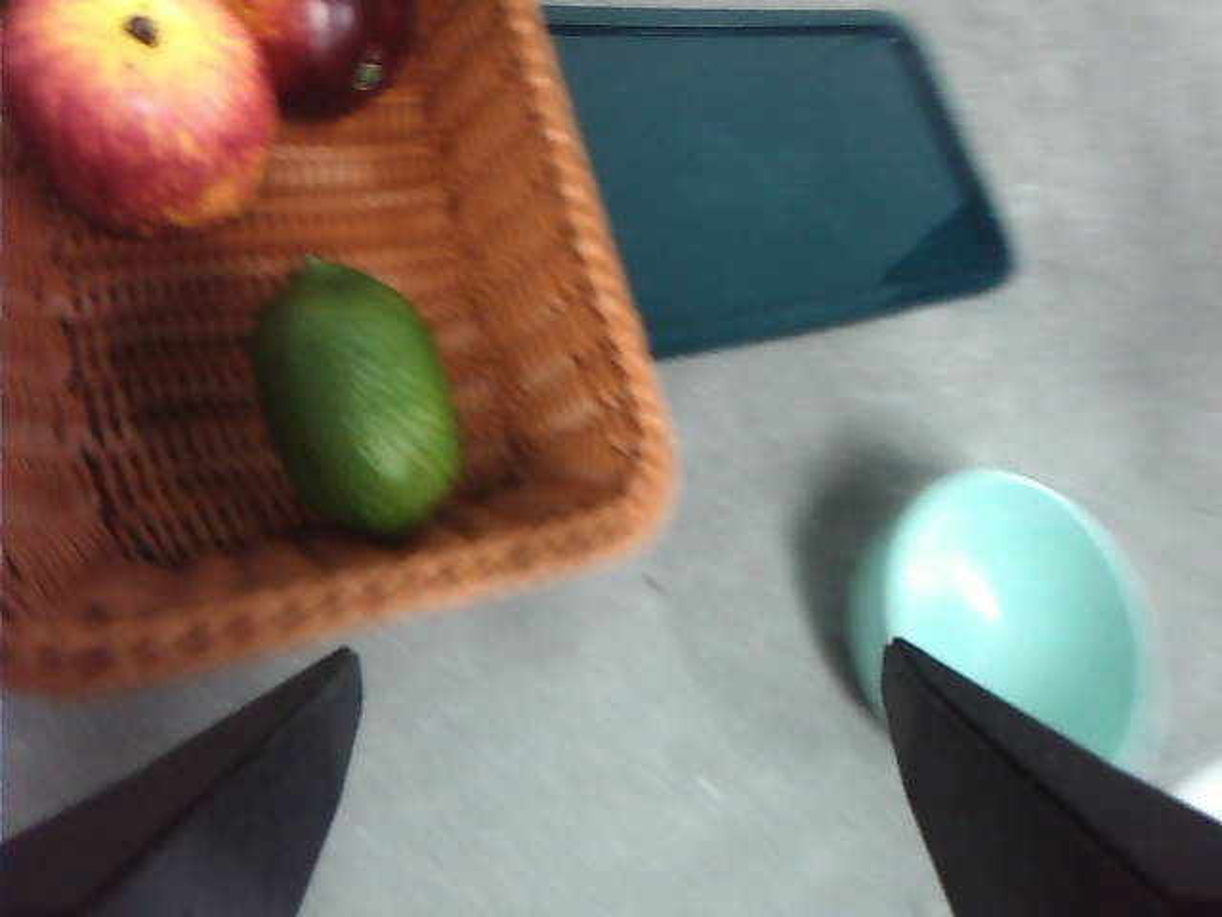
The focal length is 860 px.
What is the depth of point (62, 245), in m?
0.273
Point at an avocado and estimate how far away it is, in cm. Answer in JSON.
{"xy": [358, 396], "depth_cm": 24.3}
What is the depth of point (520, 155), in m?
0.303
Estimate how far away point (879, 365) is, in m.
0.400
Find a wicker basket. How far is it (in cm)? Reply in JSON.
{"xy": [571, 362], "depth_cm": 29.2}
